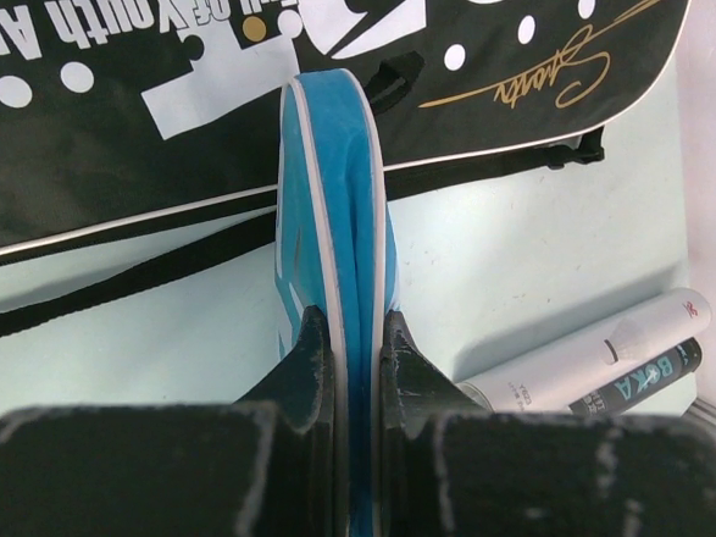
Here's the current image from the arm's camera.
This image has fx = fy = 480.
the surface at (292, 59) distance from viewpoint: 25 cm
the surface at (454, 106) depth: 33 cm
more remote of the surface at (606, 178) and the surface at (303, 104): The surface at (606, 178)
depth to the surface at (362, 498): 11 cm
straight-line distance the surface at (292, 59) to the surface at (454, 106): 12 cm
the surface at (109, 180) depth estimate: 23 cm
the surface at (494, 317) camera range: 47 cm
